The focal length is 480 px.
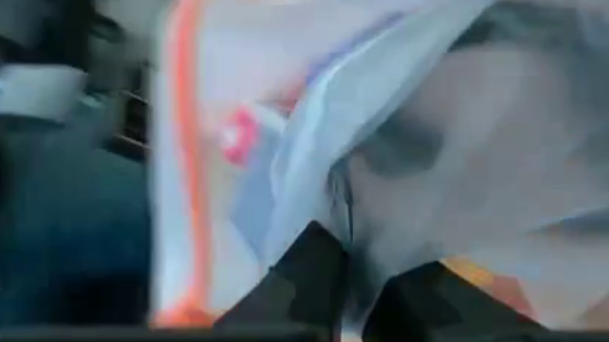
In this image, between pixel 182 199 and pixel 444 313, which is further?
pixel 182 199

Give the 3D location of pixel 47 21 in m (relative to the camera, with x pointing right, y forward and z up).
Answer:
(-0.885, 1.611, 0.518)

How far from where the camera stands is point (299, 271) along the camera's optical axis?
74mm

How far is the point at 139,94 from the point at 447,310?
393 millimetres

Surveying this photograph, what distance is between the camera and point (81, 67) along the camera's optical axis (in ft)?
5.511

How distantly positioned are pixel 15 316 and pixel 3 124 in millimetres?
272

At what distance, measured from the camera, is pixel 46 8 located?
1.631 metres

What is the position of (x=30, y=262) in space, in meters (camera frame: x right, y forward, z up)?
(-0.362, 0.629, -0.120)

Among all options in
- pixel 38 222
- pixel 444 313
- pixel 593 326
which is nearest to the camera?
pixel 444 313

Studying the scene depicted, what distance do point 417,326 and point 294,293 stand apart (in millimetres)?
17

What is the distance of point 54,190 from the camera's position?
2.176 ft

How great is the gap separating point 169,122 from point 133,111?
31 mm

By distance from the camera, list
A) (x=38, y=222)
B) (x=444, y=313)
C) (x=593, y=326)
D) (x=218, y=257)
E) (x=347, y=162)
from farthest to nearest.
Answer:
(x=38, y=222)
(x=218, y=257)
(x=593, y=326)
(x=347, y=162)
(x=444, y=313)

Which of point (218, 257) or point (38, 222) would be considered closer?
point (218, 257)

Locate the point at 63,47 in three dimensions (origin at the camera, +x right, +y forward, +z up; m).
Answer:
(-0.828, 1.613, 0.426)

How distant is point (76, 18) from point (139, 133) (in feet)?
5.092

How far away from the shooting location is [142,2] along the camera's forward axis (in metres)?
1.879

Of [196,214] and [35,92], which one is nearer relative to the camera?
[196,214]

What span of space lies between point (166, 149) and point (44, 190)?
36.3cm

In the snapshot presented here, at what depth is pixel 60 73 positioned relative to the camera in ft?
2.454

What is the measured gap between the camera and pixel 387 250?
0.272ft

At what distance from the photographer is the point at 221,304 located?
0.322m

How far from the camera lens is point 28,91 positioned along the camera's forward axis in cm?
77.3
